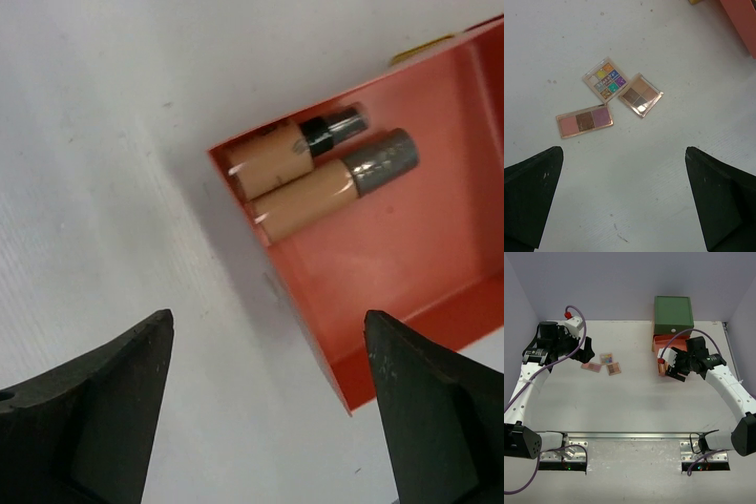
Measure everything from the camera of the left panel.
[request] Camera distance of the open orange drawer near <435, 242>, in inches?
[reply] It's about 11.9 in away.
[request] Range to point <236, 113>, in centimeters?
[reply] It's 30.2 cm away.
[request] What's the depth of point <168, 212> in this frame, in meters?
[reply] Depth: 0.300 m.
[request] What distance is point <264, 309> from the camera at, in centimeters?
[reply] Estimated at 34.2 cm.
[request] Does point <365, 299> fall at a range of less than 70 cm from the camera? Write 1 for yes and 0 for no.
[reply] 1
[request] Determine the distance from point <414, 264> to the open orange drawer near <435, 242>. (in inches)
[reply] Close to 0.9 in.
